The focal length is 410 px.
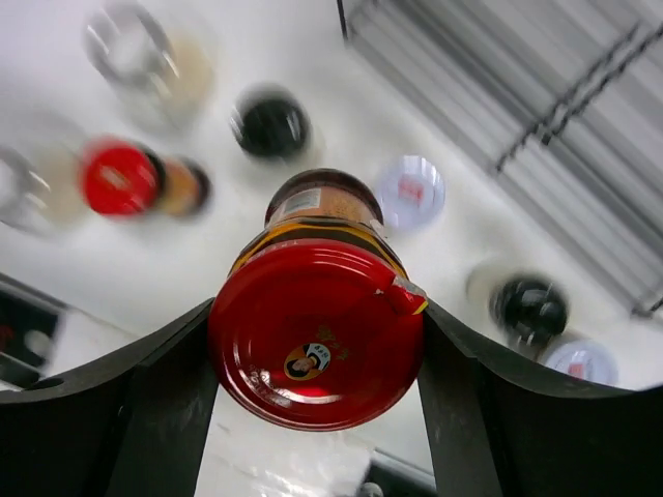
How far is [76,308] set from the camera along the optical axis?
0.49 meters

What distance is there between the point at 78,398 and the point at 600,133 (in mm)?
488

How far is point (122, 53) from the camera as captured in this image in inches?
14.53

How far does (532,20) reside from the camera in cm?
41.1

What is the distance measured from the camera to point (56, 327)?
1.623 feet

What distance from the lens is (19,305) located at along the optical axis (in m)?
0.50

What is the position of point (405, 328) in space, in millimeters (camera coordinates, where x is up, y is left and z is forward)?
(-21, -20, 112)

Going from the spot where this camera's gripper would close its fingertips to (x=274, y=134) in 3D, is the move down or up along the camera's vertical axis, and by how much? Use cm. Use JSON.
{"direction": "up", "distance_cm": 11.6}

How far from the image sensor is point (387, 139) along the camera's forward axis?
0.44 metres

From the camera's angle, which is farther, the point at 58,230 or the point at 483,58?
the point at 58,230

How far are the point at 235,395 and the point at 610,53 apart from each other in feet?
1.58

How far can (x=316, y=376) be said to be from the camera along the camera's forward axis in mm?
115

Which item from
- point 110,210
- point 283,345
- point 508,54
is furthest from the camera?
point 508,54

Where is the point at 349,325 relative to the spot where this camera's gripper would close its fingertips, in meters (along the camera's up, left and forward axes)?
(-0.001, -0.010, -0.039)

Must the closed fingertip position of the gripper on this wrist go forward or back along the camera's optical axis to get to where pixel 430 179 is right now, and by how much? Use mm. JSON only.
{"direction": "forward", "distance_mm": 197}

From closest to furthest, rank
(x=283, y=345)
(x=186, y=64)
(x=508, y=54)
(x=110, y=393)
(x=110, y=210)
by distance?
(x=110, y=393), (x=283, y=345), (x=110, y=210), (x=508, y=54), (x=186, y=64)

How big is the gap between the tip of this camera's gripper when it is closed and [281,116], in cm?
23.2

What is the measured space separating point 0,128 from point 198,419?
1.831 feet

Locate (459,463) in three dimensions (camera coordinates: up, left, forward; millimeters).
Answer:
(-46, -28, 89)

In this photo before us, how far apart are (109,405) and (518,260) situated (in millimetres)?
434

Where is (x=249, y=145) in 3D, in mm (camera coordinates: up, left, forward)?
(89, 71, 343)

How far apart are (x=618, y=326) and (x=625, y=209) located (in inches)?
4.82

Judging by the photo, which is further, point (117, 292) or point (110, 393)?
point (117, 292)

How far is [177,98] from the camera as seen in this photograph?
0.46m

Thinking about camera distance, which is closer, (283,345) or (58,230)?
(283,345)

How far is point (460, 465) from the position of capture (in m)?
0.09

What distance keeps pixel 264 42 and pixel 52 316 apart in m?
0.41
